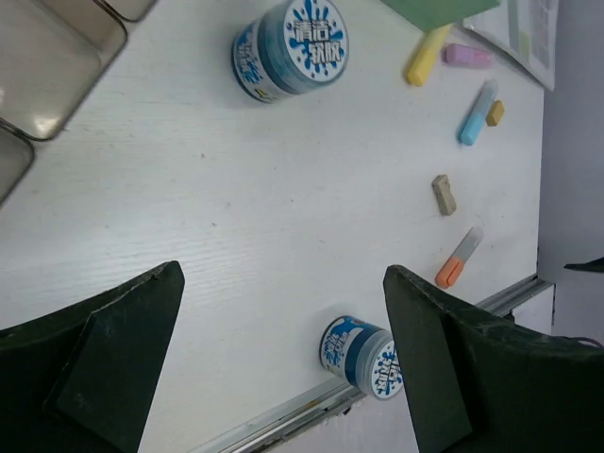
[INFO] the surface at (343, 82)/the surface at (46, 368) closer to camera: surface at (46, 368)
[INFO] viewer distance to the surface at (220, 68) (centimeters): 29
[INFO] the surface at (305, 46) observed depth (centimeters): 26
